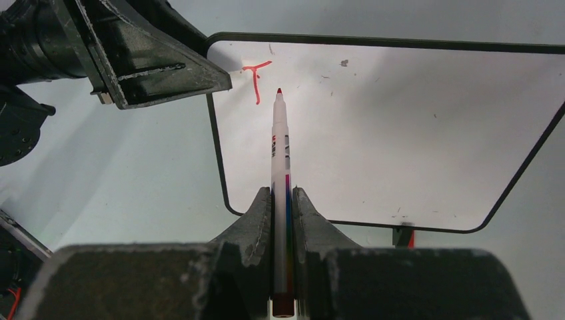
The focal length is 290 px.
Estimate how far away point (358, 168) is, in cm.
28.9
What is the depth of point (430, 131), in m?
0.254
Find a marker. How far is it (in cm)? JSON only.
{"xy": [281, 196], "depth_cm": 12.9}
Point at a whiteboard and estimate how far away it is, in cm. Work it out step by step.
Location: (418, 123)
Opposite edges: (215, 122), (540, 145)
Apparent span = √((540 - 215)² + (145 - 122)²) = 326 px
Actual span ≈ 29.5 cm
Depth = focal length · actual span / apparent span = 290 · 29.5 / 326 = 26.2 cm
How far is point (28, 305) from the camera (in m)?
0.031
